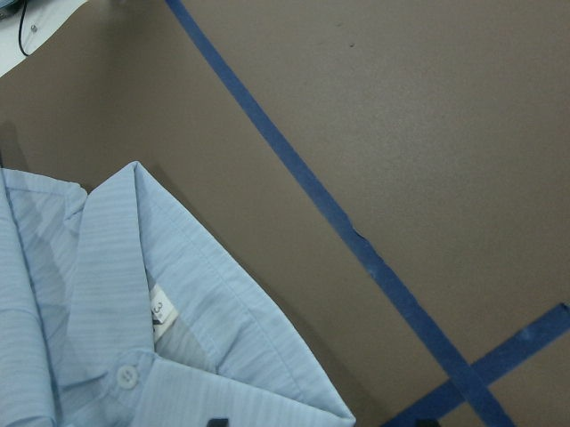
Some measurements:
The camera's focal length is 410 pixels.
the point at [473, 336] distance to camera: 17.7 centimetres
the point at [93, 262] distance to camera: 25.9 centimetres
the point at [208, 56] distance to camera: 29.7 centimetres
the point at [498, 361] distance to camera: 17.1 centimetres
